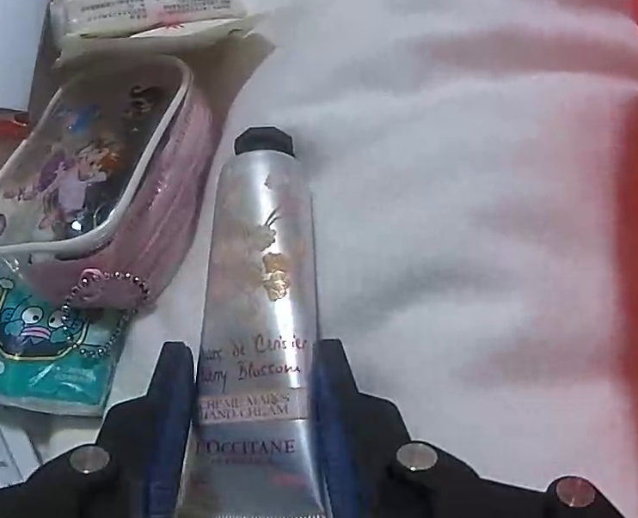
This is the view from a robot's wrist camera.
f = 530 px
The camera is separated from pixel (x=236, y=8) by 19.5cm.
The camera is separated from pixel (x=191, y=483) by 11.1cm.
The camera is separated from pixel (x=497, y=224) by 12.8cm.
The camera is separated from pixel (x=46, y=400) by 14.2cm.
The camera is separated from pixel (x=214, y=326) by 12.3cm.
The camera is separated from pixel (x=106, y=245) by 14.1cm.
